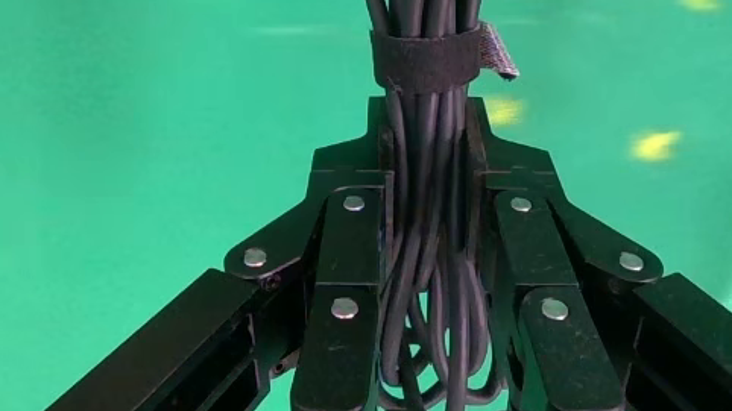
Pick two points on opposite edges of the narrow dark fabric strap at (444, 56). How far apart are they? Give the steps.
Actual size ≈ 1.1 cm
Opposite edges: (442, 36), (448, 90)
Size in pixels = √((448 - 442)² + (90 - 36)²) = 54 px
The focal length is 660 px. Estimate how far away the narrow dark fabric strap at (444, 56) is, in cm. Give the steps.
Distance from the camera = focal length · actual size / size in pixels = 660 · 1.1 / 54 = 13.4 cm
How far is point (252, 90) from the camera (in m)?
0.293
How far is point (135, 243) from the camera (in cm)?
33.6
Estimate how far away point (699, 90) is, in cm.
25.6
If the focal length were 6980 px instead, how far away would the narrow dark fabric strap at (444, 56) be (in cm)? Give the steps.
Distance from the camera = focal length · actual size / size in pixels = 6980 · 1.1 / 54 = 142.2 cm
